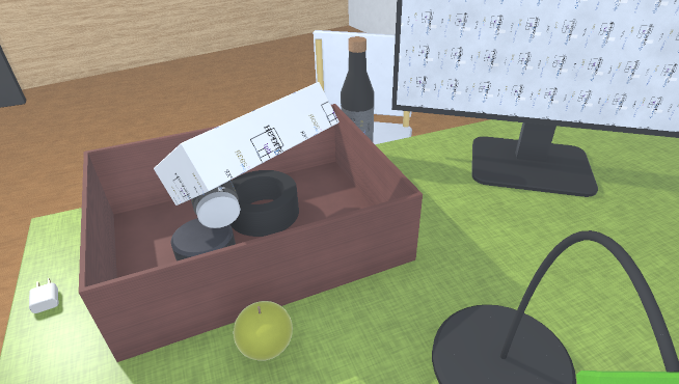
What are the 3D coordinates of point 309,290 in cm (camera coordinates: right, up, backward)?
(-3.9, -13.0, -60.0)

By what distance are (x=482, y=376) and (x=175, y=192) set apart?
1.442ft

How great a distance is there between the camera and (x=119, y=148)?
27.73 inches

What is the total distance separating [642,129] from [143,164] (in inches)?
32.76

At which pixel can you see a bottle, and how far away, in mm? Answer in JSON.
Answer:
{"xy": [358, 88], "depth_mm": 776}

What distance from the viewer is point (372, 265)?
2.043ft

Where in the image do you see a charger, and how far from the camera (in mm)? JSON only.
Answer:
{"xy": [43, 297], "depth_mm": 599}

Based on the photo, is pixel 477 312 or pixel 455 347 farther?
pixel 477 312

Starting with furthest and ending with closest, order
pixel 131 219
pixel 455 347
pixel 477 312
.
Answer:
pixel 131 219, pixel 477 312, pixel 455 347

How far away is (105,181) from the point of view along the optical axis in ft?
2.37

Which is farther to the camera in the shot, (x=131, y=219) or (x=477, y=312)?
(x=131, y=219)

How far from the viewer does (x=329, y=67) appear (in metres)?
1.93

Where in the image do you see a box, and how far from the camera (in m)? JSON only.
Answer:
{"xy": [244, 143], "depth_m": 0.532}

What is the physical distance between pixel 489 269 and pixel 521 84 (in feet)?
1.10

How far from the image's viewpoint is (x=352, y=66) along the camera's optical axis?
765mm

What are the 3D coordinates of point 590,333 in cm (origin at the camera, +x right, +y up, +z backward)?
(31.2, -17.6, -54.2)

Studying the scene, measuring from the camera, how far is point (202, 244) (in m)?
0.64

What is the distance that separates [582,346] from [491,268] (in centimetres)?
15.4

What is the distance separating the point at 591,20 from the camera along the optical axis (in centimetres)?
68.1

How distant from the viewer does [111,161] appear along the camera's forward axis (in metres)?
0.71
